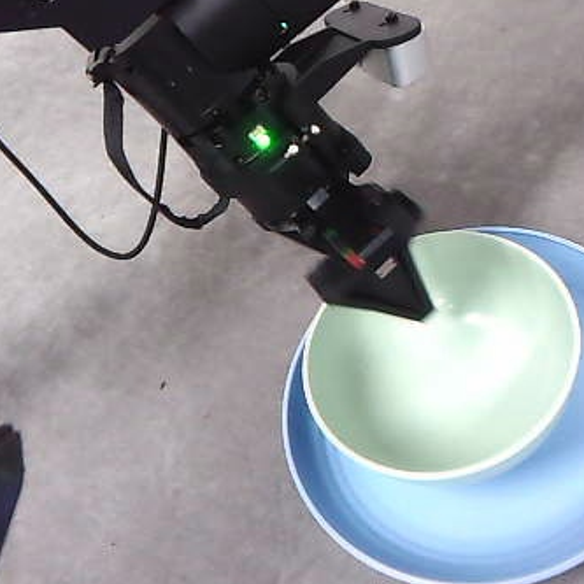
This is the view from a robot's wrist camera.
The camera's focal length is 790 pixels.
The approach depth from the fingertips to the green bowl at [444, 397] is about 25.6 cm.
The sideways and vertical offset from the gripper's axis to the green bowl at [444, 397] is 6.9 cm right and 14.5 cm down.
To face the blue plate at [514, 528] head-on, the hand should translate 9.4 cm right and 18.1 cm down.
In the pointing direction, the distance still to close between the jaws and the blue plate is 19.7 cm.
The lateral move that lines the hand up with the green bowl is 6.9 cm right.
